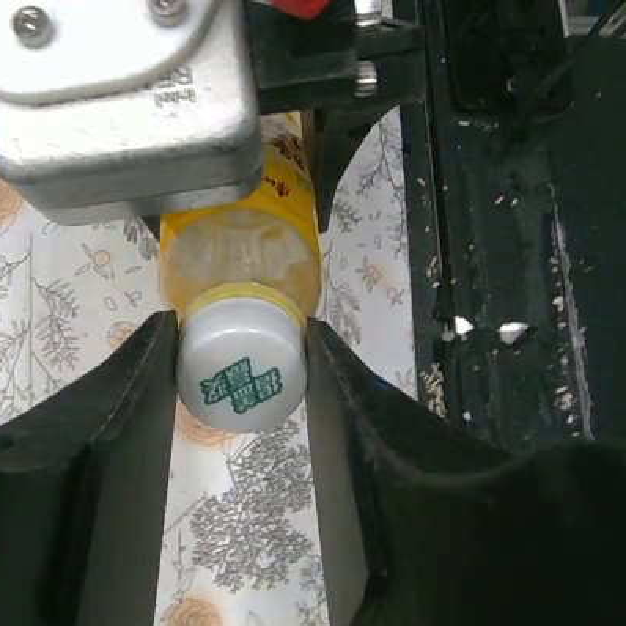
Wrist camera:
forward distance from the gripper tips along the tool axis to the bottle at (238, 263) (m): 0.022
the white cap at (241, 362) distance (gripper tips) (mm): 14
